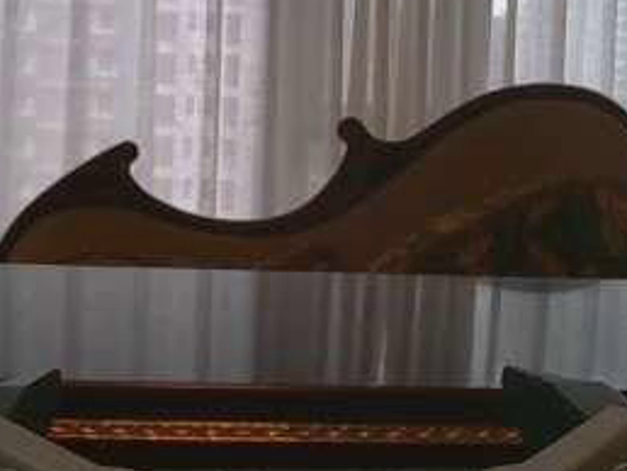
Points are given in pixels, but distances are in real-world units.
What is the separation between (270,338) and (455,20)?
237.8cm

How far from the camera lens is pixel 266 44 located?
2.87 meters

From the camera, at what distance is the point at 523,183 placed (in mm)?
2245

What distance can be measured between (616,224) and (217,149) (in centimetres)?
120.9

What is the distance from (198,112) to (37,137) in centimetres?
48.3

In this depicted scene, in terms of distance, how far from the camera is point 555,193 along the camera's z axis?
7.187ft

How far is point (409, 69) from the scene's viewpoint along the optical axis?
9.752 ft

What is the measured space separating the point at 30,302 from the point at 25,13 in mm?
2095

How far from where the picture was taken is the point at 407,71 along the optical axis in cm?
297.1

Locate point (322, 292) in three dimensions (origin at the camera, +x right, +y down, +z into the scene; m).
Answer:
(0.007, 0.054, 0.954)

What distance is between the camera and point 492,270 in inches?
85.12

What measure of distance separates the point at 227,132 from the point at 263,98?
0.15 m

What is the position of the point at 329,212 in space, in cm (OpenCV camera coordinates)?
(3.5, -6.1, 238.4)

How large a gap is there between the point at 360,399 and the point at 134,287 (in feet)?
1.12

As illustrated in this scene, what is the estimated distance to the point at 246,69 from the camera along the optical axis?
2868 millimetres

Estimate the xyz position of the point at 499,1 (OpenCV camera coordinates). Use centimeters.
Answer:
(57.5, -73.5, 300.4)

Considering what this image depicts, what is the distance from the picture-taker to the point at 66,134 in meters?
2.80

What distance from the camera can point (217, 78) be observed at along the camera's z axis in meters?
2.86
